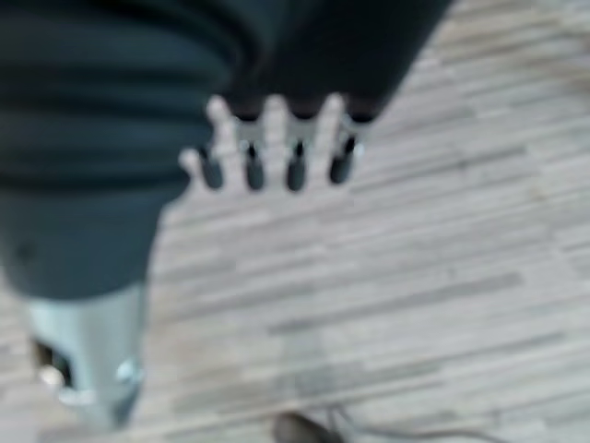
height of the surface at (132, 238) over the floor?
About 583 mm.

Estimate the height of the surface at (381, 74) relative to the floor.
About 620 mm.

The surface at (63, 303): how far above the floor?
About 575 mm.

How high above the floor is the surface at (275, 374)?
About 0 mm.

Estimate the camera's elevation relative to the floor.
About 681 mm.

